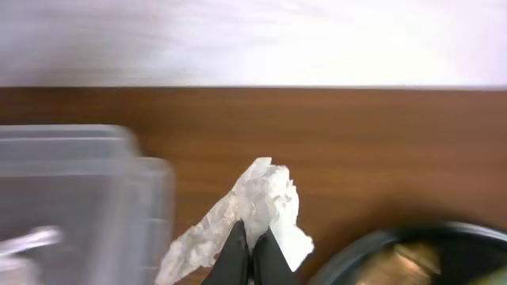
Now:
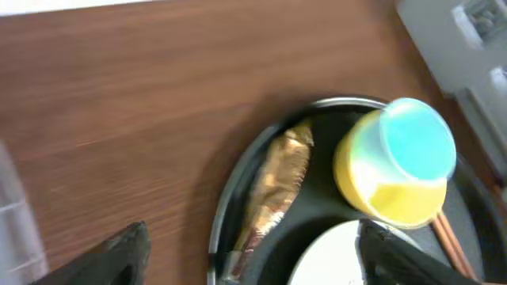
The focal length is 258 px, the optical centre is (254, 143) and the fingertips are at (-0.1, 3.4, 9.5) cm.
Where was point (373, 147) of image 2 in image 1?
out of view
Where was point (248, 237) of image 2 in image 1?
out of view
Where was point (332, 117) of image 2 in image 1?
[469, 248]
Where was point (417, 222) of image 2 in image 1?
out of view
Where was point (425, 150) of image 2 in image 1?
out of view
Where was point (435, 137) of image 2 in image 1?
out of view
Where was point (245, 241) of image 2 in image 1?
out of view
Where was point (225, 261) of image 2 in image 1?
out of view
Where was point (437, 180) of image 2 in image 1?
out of view
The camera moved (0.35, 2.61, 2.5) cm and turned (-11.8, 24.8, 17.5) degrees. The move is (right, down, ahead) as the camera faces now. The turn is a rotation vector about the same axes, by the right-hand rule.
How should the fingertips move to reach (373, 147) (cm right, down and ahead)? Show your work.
Match in image 1: out of view, so can't triangulate
Depth by eye ≈ 22.5 cm
Right of the camera = (x − centre x) × depth ÷ focal length = (373 − 254) × 22.5 ÷ 258 = 10.4 cm
Down from the camera = (y − centre y) × depth ÷ focal length = (147 − 143) × 22.5 ÷ 258 = 0.3 cm
Offset = (right, down, depth) − fingertips = (10.4, 0.3, 22.5) − (-0.1, 3.4, 9.5) = (10.5, -3.1, 13.0) cm
If I closed now, would that point be between the fingertips? no
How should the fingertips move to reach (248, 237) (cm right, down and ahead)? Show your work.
Match in image 1: out of view, so can't triangulate
Depth by eye ≈ 22.8 cm
Right of the camera = (x − centre x) × depth ÷ focal length = (248 − 254) × 22.8 ÷ 258 = -0.5 cm
Down from the camera = (y − centre y) × depth ÷ focal length = (237 − 143) × 22.8 ÷ 258 = 8.3 cm
Offset = (right, down, depth) − fingertips = (-0.5, 8.3, 22.8) − (-0.1, 3.4, 9.5) = (-0.4, 4.9, 13.3) cm
If I closed now, would that point be between the fingertips? no
